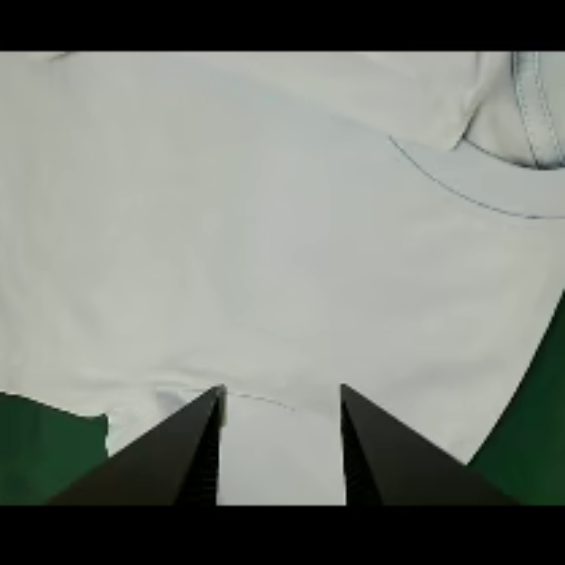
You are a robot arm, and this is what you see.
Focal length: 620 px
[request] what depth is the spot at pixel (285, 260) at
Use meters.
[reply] Its depth is about 0.362 m.
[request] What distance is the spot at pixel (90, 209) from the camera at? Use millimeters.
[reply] That's 388 mm.
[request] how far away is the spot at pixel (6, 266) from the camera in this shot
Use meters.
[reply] Estimated at 0.417 m.
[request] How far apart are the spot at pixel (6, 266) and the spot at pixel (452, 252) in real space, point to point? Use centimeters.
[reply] About 29.1 cm, straight-line.
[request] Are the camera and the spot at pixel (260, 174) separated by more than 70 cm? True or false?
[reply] False.
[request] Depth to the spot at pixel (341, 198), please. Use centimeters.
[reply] Close to 34.4 cm.
